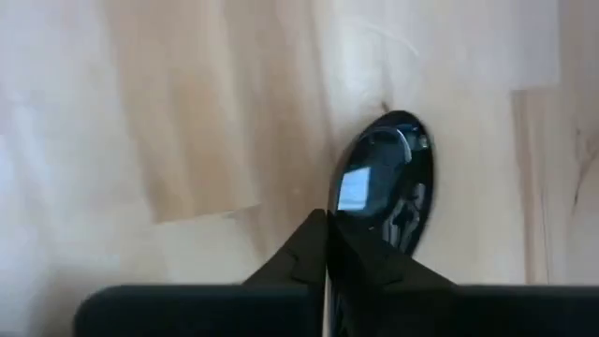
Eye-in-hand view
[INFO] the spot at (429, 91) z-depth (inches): 4.9
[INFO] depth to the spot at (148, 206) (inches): 5.0
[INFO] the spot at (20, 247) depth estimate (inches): 5.0
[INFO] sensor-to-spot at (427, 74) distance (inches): 4.8
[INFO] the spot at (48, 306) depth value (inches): 5.1
